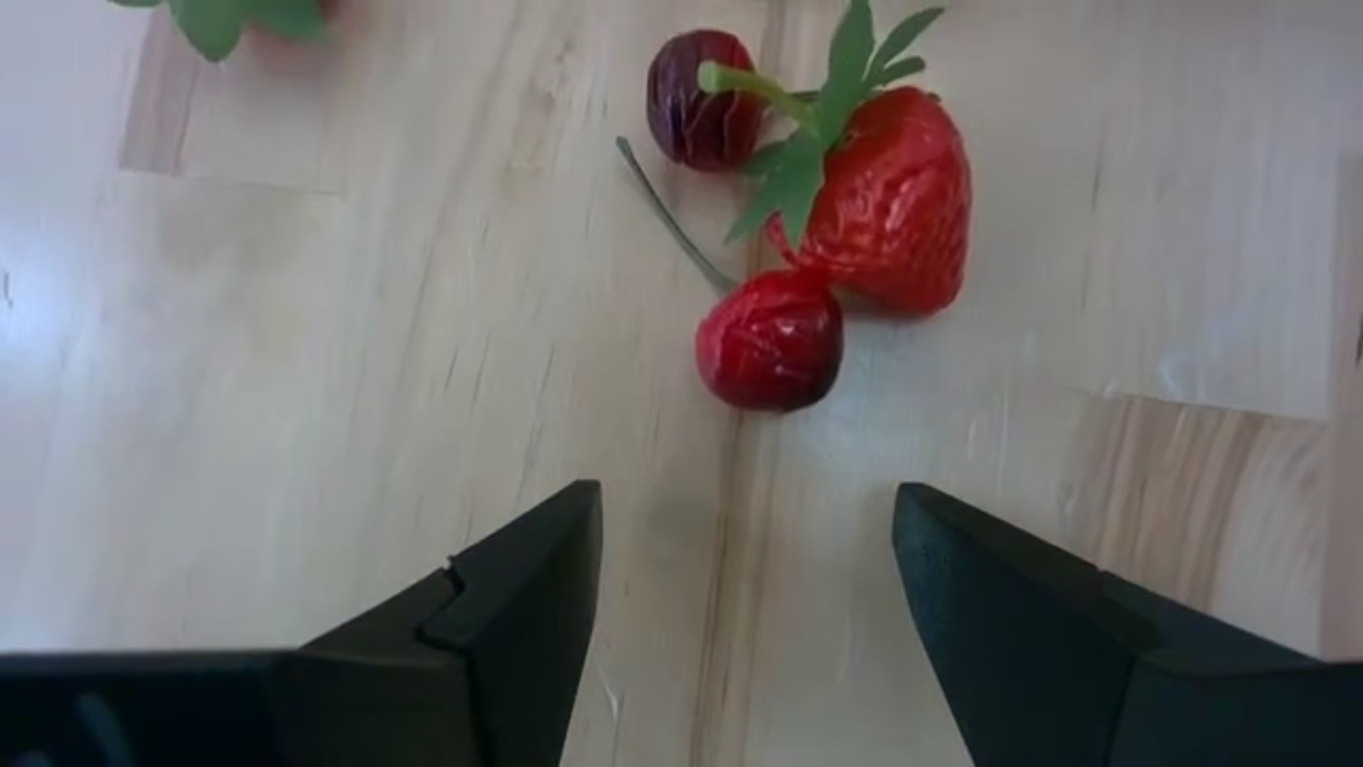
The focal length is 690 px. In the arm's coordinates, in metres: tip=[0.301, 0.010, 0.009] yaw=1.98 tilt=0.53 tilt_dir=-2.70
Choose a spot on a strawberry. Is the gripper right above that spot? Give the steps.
Strawberry: at (895, 197)
Where the gripper would land: (748, 511)
Error right in the picture ≈ 0.020 m
Error up in the picture ≈ 0.043 m
Picture right, in the arm's axes = (cos(yaw), sin(yaw)) = (cos(1.98), sin(1.98)) = (-0.398, 0.917)
Picture up, in the arm's axes = (-sin(yaw), cos(yaw)) = (-0.917, -0.398)
Move = error right × picture right + error up × picture up = 0.020 × (-0.398, 0.917) + 0.043 × (-0.917, -0.398) = (-0.047, 0.001) m
Goal = tip + move = (0.301, 0.010) + (-0.047, 0.001) = (0.254, 0.011) m
Distance to move = √((-0.047)² + 0.001²) = 0.047 m
Lined up (within 0.02 m)? 0.047 ≥ 0.02, so no
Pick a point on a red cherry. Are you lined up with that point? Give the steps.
Red cherry: at (772, 339)
Where the gripper would land: (748, 511)
Error right in the picture ≈ 0.003 m
Error up in the picture ≈ 0.025 m
Picture right, in the arm's axes = (cos(yaw), sin(yaw)) = (cos(1.98), sin(1.98)) = (-0.398, 0.917)
Picture up, in the arm's axes = (-sin(yaw), cos(yaw)) = (-0.917, -0.398)
Move = error right × picture right + error up × picture up = 0.003 × (-0.398, 0.917) + 0.025 × (-0.917, -0.398) = (-0.024, -0.007) m
Goal = tip + move = (0.301, 0.010) + (-0.024, -0.007) = (0.277, 0.003) m
Distance to move = √((-0.024)² + (-0.007)²) = 0.025 m
Lined up (within 0.02 m)? 0.025 ≥ 0.02, so no
